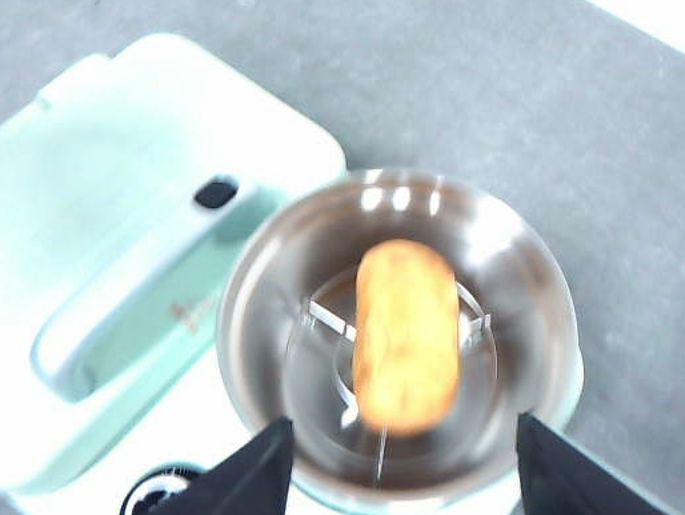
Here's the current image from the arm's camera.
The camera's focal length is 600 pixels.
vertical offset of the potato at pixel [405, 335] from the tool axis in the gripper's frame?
down 1.6 inches

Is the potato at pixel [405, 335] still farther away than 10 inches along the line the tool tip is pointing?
no

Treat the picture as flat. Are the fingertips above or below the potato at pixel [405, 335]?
below

